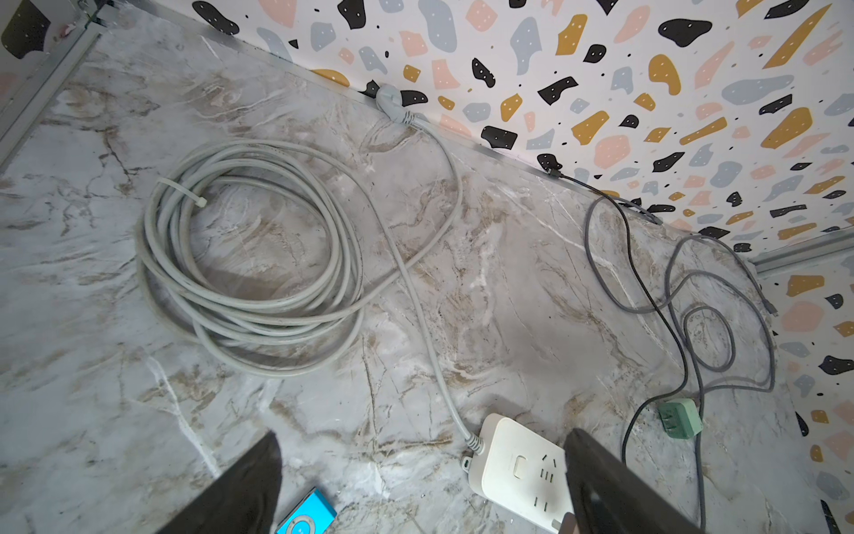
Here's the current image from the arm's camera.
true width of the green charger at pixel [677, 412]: 48 millimetres.
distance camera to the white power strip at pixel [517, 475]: 301 millimetres.
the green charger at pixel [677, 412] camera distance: 402 millimetres.
